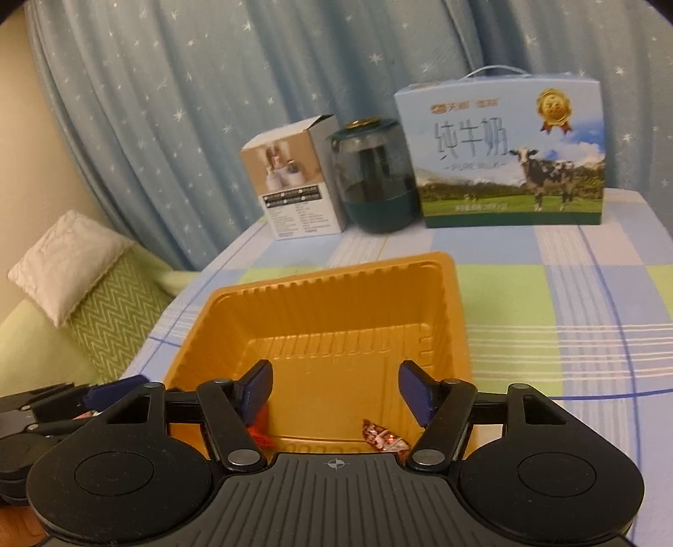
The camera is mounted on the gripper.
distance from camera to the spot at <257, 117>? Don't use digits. six hundred fifty-three millimetres
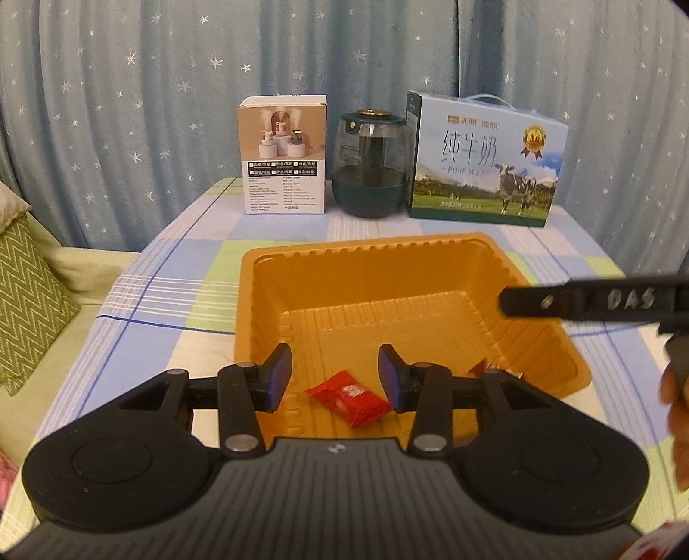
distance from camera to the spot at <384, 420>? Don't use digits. two hundred thirty-seven millimetres
